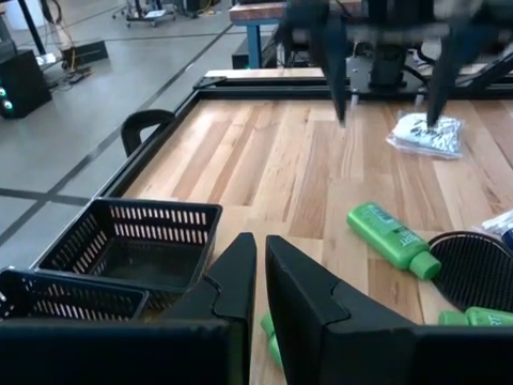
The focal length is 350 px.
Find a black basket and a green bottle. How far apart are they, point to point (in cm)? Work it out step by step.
Black basket: pixel (24, 294), depth ≈ 32.8 cm
Green bottle: pixel (391, 239), depth ≈ 33.6 cm
Difference across the image ≈ 35.8 cm
Depth difference = 33.6 − 32.8 = 0.8 cm
Total distance = √(difference across the image² + depth difference²) = √(35.8² + 0.8²) = 35.8 cm
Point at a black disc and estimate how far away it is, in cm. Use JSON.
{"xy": [484, 278], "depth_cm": 30.9}
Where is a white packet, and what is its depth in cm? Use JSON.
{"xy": [415, 138], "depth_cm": 49.3}
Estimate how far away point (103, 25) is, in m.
5.143
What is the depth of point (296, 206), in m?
0.430
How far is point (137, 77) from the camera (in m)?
3.570
